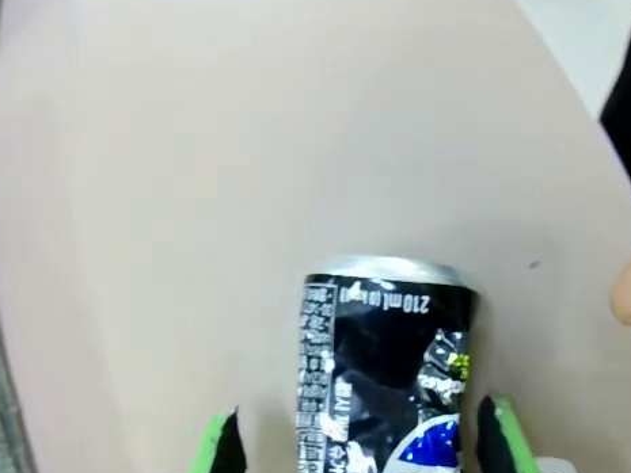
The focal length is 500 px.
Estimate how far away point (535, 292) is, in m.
0.157
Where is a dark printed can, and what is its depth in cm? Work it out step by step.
Location: (384, 324)
Endpoints: (297, 421), (457, 422)
Size in pixels = sqrt((457 - 297)^2 + (422 - 421)^2) = 160 px
Real size: about 4.0 cm
Distance from the camera = focal length * real size / size in pixels = 500 * 4.0 / 160 = 12.5 cm
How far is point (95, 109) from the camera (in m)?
0.210
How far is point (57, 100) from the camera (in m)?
0.218
